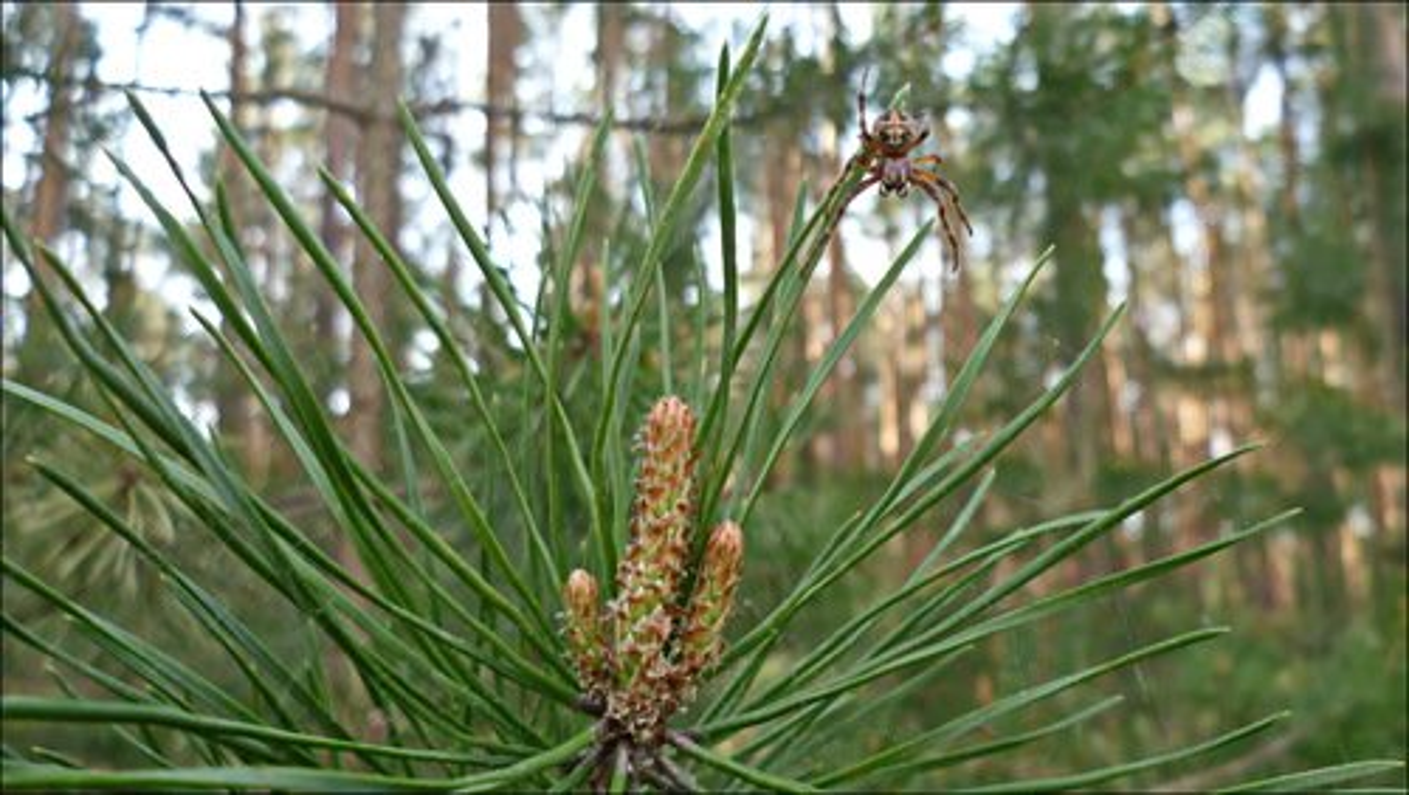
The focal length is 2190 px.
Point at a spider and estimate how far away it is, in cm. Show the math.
Location: (905, 170)
Edges: (858, 94), (962, 257)
Apparent size = √((962 - 858)² + (257 - 94)²) = 193 px
Actual size ≈ 1.8 cm
Distance = focal length × actual size / apparent size = 2190 × 1.8 / 193 = 20.4 cm
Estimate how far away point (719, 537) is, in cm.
20.4
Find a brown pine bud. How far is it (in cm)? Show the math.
Location: (655, 542)
Edges: (632, 689), (677, 398)
Apparent size = √((677 - 632)² + (689 - 398)²) = 294 px
Actual size ≈ 2.7 cm
Distance = focal length × actual size / apparent size = 2190 × 2.7 / 294 = 20.1 cm
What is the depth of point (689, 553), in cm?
20.7
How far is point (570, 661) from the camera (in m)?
0.210
